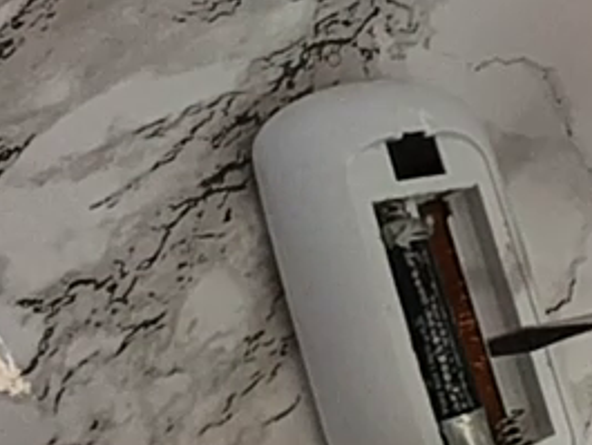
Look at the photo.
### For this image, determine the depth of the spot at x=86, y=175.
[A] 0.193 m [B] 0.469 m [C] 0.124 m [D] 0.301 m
[C]

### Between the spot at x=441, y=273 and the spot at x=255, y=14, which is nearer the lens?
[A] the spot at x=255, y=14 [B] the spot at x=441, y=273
[B]

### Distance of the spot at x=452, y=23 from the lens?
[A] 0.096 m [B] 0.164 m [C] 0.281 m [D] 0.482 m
[B]

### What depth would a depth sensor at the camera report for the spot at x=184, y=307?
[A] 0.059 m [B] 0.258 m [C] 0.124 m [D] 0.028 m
[C]

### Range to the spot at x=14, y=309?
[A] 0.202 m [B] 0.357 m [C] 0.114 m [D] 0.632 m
[C]

